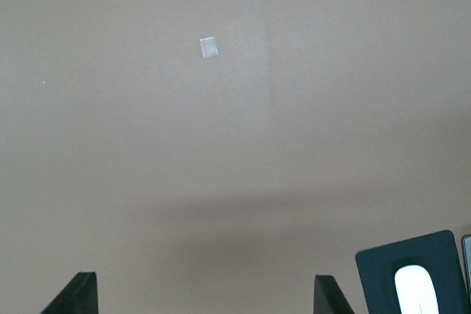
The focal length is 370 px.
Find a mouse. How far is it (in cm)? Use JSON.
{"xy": [415, 291], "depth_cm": 58.6}
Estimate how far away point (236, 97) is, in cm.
59.1
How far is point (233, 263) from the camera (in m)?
0.618
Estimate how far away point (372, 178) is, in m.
0.593
